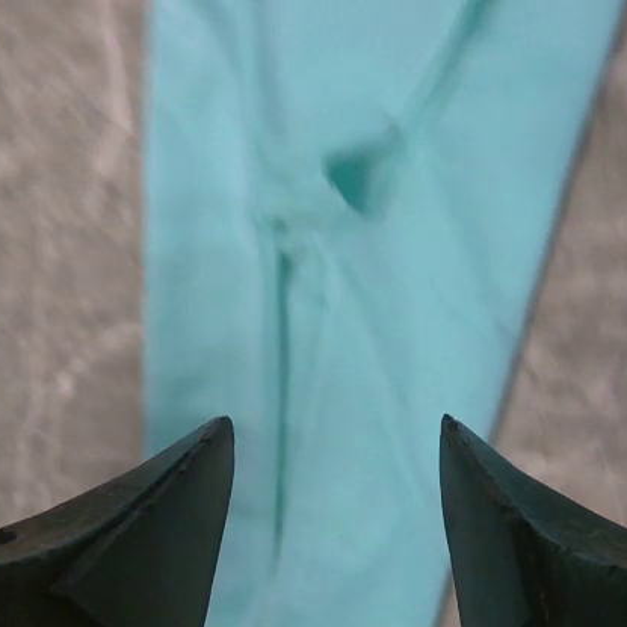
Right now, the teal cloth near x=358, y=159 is 21.2 cm from the gripper tips.
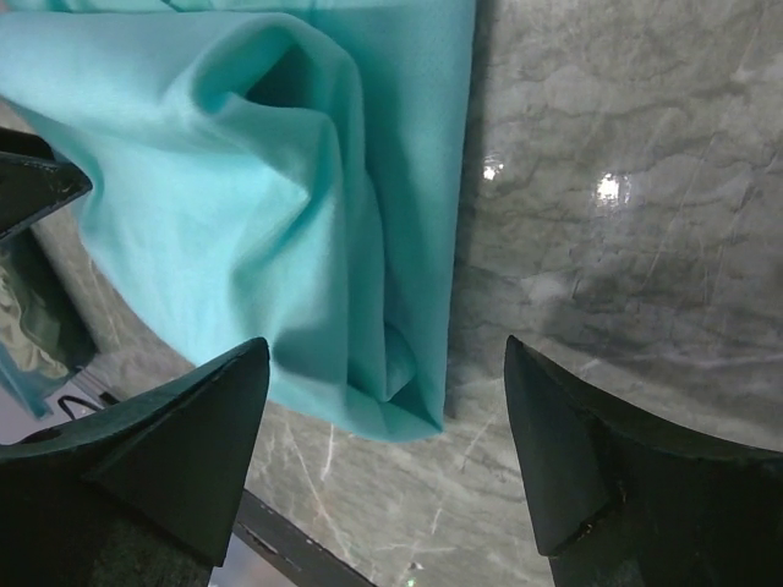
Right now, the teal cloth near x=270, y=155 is 6.7 cm from the gripper tips.
